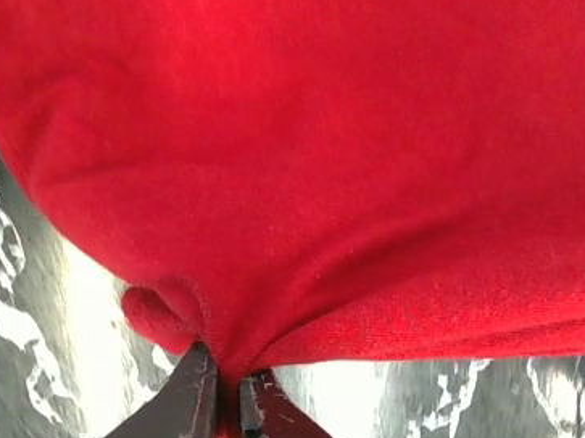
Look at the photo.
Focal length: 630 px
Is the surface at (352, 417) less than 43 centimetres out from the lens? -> Yes.
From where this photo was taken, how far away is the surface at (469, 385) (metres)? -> 0.306
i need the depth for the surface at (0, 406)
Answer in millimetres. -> 282
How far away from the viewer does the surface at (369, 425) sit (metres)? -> 0.302
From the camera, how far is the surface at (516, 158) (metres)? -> 0.223
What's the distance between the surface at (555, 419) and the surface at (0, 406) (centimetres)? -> 27.1
